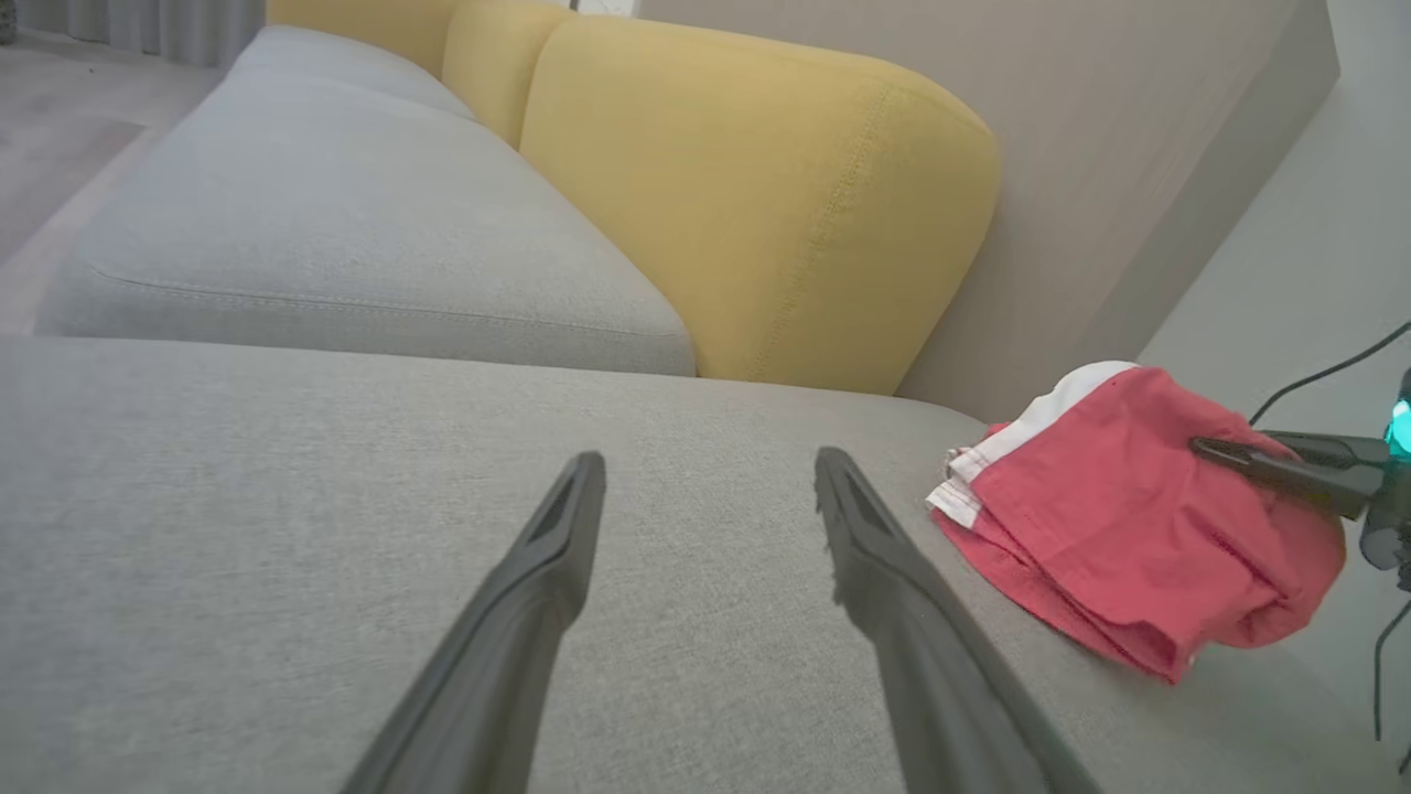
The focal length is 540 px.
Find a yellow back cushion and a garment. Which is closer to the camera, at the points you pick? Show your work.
Yellow back cushion: at (762, 189), depth ≈ 62.2 cm
Garment: at (1115, 530), depth ≈ 29.5 cm
Depths: 29.5 < 62.2
Closer to the camera: garment
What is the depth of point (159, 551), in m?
0.16
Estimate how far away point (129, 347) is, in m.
0.25
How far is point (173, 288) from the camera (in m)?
0.37
